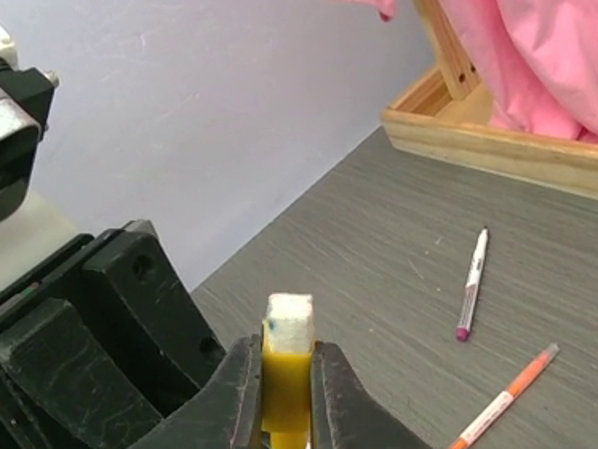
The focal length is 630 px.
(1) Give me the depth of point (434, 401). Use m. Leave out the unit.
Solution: 0.490
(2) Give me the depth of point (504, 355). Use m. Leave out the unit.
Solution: 0.491
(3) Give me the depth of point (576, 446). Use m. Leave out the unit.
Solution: 0.409
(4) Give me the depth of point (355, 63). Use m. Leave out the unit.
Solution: 0.875
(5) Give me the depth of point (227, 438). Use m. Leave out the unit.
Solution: 0.085
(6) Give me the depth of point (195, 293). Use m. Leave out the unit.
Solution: 0.777
